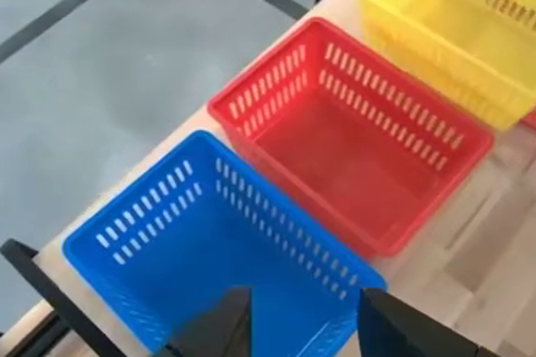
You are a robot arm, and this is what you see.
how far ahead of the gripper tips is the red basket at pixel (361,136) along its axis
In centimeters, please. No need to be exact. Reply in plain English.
About 27 cm.

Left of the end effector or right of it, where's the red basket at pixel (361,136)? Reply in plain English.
right

